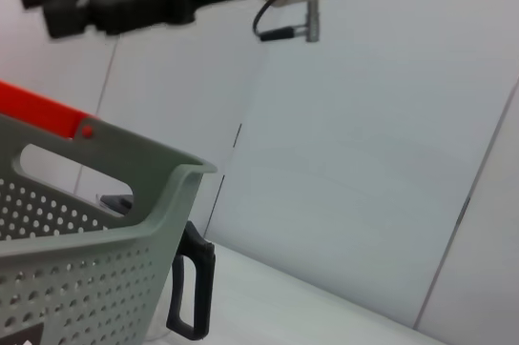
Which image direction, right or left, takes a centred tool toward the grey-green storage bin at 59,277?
left
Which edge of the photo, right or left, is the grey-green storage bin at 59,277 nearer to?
left
